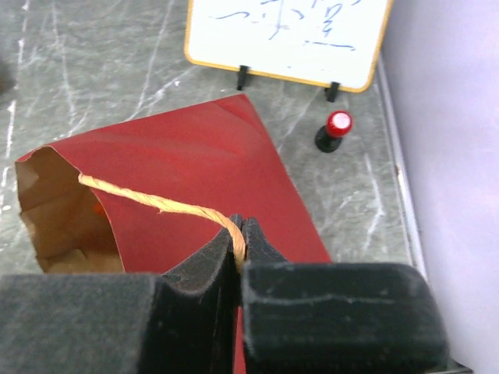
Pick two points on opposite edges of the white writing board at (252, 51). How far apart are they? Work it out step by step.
True span ≈ 30.2 cm
Edge pixels: (185, 51), (378, 51)
Span in the image = 378 − 185 = 193 px
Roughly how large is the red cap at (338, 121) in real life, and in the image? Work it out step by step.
True span ≈ 3.6 cm
Edge pixels: (338, 111), (338, 137)
Span in the image = 137 − 111 = 26 px
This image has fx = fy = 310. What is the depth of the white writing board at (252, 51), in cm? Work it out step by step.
Depth = focal length × true span ÷ span in the image = 310 × 30.2 ÷ 193 = 48.5 cm
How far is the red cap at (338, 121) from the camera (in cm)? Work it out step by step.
Depth = focal length × true span ÷ span in the image = 310 × 3.6 ÷ 26 = 42.9 cm
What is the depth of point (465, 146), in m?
0.396
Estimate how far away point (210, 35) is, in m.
0.474
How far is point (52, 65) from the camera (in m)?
0.505
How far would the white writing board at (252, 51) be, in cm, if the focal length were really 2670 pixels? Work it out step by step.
Depth = focal length × true span ÷ span in the image = 2670 × 30.2 ÷ 193 = 417.8 cm
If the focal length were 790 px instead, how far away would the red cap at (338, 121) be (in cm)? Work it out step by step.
Depth = focal length × true span ÷ span in the image = 790 × 3.6 ÷ 26 = 109.4 cm
